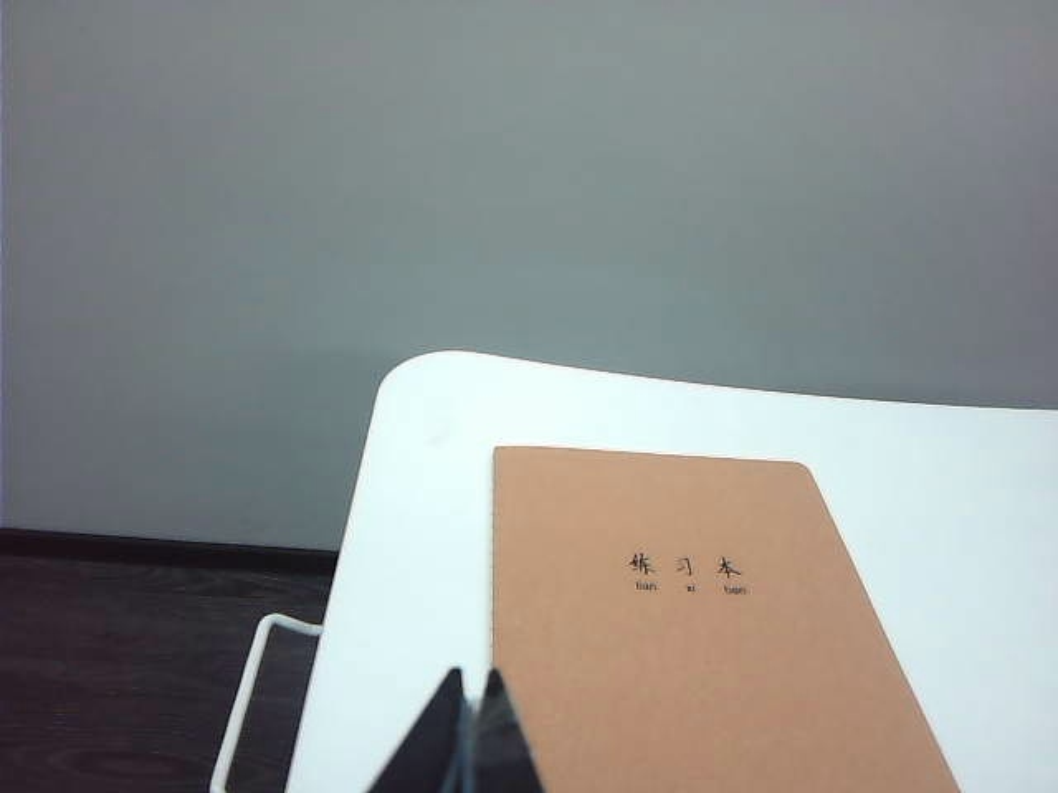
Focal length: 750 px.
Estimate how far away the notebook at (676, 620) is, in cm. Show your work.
Real span ≈ 17.9 cm
Opposite edges: (493, 620), (876, 620)
Span in the image = 876 − 493 = 383 px
Depth = focal length × real span ÷ span in the image = 750 × 17.9 ÷ 383 = 35.1 cm
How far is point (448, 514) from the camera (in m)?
0.37
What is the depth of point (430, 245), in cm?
80.8
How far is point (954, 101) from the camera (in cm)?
71.0
